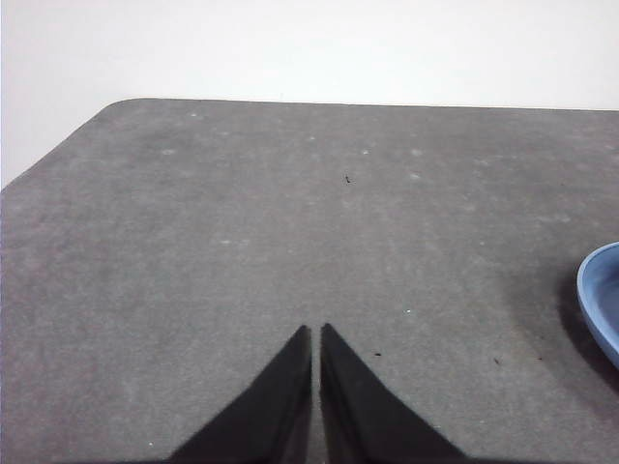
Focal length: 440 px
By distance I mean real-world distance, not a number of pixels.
The straight-line distance between the spot at (597, 275) and the spot at (357, 250) is 17 cm.
From the lens, the spot at (357, 250) is about 36 cm away.
The spot at (504, 199) has a depth from the camera of 45 cm.
Taking depth into account, the spot at (262, 145) and the spot at (52, 122) are 39 cm apart.
